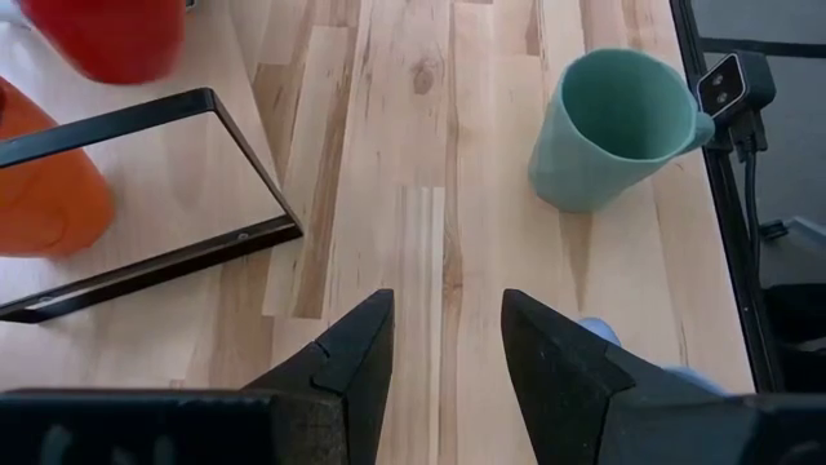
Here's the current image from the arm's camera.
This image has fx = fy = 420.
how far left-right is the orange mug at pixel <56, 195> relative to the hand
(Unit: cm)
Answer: 21.4 left
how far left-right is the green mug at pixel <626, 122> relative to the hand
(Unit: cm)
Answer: 14.9 right
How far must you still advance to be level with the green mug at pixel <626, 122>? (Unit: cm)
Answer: 23.1
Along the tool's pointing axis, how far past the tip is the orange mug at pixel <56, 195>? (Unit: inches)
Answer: 5.1
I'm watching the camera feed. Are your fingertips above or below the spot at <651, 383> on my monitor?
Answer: above
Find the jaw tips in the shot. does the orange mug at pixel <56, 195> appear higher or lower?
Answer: higher
